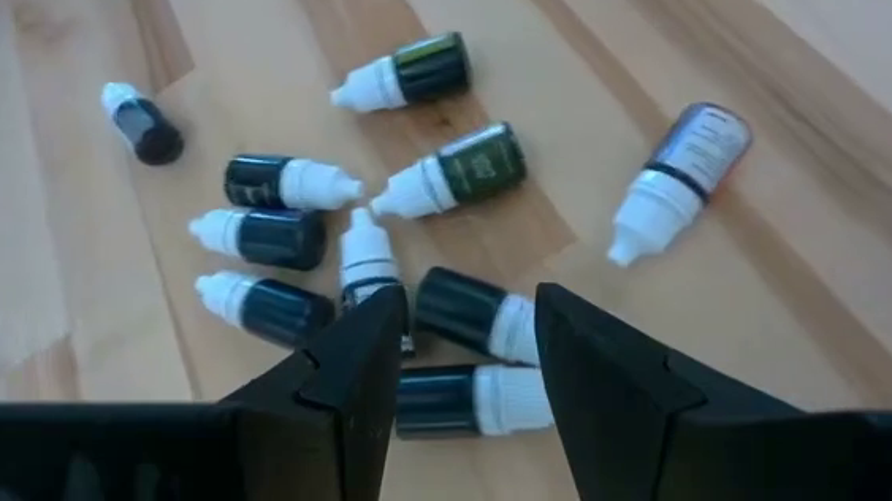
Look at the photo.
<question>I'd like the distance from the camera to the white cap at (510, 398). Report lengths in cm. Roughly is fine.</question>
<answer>about 13 cm</answer>
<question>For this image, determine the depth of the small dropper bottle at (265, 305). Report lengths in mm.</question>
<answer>about 155 mm</answer>
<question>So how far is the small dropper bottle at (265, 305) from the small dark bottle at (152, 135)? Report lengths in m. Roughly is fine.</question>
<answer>about 0.09 m</answer>
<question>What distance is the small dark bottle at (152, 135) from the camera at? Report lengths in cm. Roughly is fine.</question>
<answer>about 19 cm</answer>
